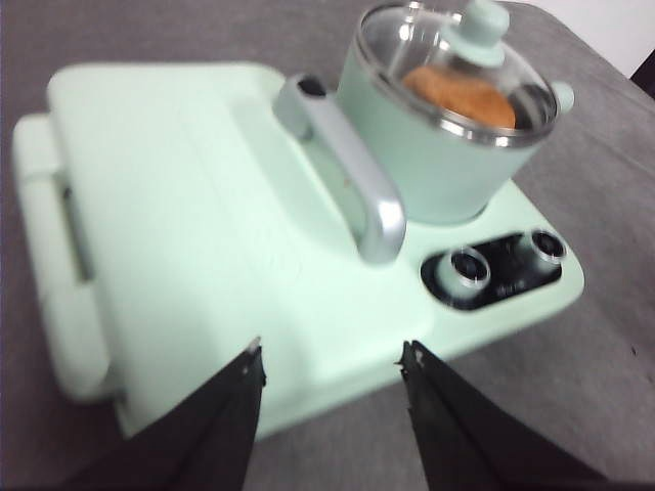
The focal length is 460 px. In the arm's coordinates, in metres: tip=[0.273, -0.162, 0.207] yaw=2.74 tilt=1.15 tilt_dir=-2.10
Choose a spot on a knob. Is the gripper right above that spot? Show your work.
Knob: pixel (463, 273)
Going straight down, the gripper lands: below the picture
Gap right in the picture ≈ 0.114 m
Gap up in the picture ≈ 0.136 m
Picture right, in the arm's axes = (cos(yaw), sin(yaw)) = (cos(2.74), sin(2.74)) = (-0.920, 0.391)
Picture up, in the arm's axes = (-sin(yaw), cos(yaw)) = (-0.391, -0.920)
Move = gap right * picture right + gap up * picture up = 0.114 * (-0.920, 0.391) + 0.136 * (-0.391, -0.920) = (-0.158, -0.081) m
Goal = tip + move = (0.273, -0.162) + (-0.158, -0.081) = (0.115, -0.243) m
Length of the move = sqrt((-0.158)^2 + (-0.081)^2) = 0.178 m
Lined up (within 0.02 m)? 0.178 >= 0.02, so no
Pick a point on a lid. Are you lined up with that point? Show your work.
Lid: pixel (410, 43)
Going straight down, the gripper lands: below the picture
Gap right in the picture ≈ 0.072 m
Gap up in the picture ≈ 0.316 m
Picture right, in the arm's axes = (cos(yaw), sin(yaw)) = (cos(2.74), sin(2.74)) = (-0.920, 0.391)
Picture up, in the arm's axes = (-sin(yaw), cos(yaw)) = (-0.391, -0.920)
Move = gap right * picture right + gap up * picture up = 0.072 * (-0.920, 0.391) + 0.316 * (-0.391, -0.920) = (-0.190, -0.263) m
Goal = tip + move = (0.273, -0.162) + (-0.190, -0.263) = (0.083, -0.425) m
Length of the move = sqrt((-0.190)^2 + (-0.263)^2) = 0.324 m
Lined up (within 0.02 m)? 0.324 >= 0.02, so no
